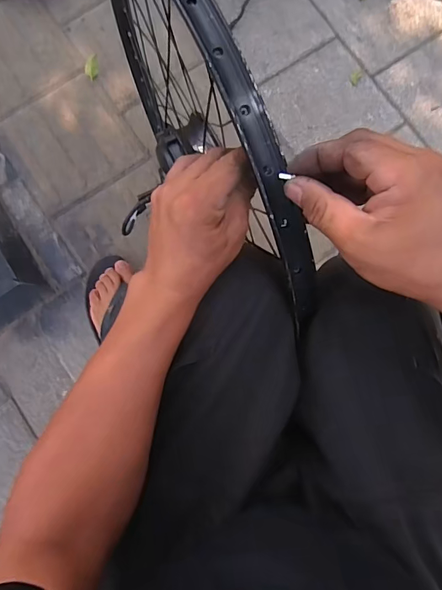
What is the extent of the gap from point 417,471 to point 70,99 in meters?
0.88

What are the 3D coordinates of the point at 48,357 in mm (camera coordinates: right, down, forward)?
(-348, 126, 821)

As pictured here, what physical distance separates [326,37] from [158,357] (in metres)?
0.86

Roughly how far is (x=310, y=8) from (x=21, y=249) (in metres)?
0.81

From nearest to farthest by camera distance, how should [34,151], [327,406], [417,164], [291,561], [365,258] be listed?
[417,164] → [365,258] → [291,561] → [327,406] → [34,151]

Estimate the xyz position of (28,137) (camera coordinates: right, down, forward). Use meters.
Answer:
(-0.403, -0.330, 0.815)

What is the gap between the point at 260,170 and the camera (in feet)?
1.03

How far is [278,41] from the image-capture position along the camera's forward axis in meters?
0.87

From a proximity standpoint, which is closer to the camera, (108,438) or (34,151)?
(108,438)

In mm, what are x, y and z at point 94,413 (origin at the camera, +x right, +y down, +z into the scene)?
(-99, 91, 321)

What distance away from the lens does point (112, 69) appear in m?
0.84

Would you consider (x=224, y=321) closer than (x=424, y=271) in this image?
No

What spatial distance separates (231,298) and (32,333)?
23.61 inches

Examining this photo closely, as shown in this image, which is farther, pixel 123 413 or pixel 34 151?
pixel 34 151

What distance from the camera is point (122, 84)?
2.759 ft

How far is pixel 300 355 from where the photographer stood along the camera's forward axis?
39.7 centimetres

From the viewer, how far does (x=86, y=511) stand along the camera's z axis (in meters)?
0.30

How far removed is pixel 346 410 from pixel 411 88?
803 millimetres

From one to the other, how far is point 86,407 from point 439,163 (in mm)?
296

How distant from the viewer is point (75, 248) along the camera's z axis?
0.82 m

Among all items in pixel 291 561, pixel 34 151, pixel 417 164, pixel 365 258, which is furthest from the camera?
pixel 34 151

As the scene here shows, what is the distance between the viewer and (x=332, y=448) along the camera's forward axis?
377mm

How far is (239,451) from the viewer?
365 mm
